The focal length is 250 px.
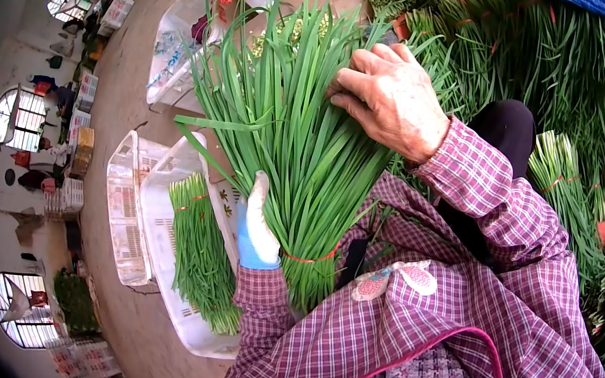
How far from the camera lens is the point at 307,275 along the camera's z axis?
1.201 feet

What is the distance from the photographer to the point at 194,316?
0.793m

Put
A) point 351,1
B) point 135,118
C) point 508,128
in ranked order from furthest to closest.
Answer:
point 135,118 → point 351,1 → point 508,128

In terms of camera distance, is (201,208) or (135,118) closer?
(201,208)

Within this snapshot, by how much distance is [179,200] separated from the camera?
2.973 feet

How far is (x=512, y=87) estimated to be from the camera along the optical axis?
44.2 centimetres

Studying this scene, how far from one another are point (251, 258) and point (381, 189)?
0.317 metres

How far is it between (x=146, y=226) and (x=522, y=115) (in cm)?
113.4

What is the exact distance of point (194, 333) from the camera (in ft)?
2.428

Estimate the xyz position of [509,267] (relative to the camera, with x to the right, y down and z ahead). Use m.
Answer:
(0.244, 0.104, 0.213)

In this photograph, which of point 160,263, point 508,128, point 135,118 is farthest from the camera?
point 135,118

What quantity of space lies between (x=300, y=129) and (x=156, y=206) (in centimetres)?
86.4

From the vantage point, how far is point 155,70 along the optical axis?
0.923 m

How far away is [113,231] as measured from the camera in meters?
1.049

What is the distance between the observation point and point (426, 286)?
0.829 feet

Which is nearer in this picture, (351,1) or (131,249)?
(351,1)

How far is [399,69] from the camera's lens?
0.189m

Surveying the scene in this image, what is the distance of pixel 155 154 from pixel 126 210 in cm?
44.2

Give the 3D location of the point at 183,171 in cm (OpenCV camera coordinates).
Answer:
(-46.0, -5.5, 88.3)

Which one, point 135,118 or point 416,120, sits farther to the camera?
point 135,118

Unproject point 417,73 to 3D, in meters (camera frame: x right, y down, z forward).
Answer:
(0.105, -0.107, 0.196)

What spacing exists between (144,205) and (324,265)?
2.701 feet

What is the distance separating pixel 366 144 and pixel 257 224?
0.561 feet
